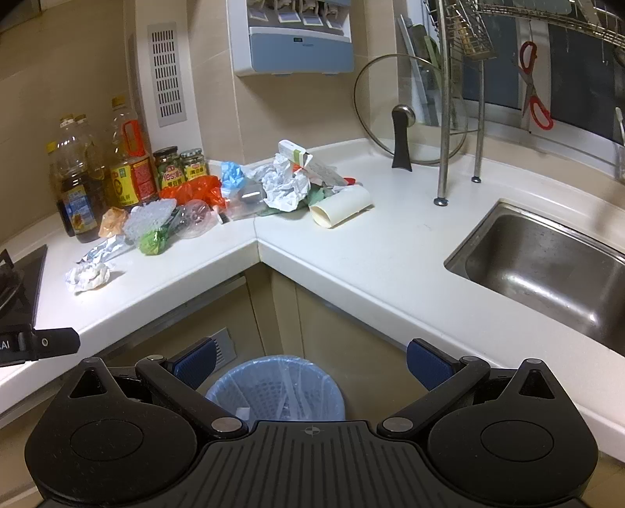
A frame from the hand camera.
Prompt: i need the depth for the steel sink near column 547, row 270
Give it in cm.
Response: 49.9

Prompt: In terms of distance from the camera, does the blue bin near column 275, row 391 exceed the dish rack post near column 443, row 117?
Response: yes

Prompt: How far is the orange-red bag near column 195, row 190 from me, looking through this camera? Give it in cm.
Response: 51.2

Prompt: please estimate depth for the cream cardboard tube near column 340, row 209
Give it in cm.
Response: 45.2

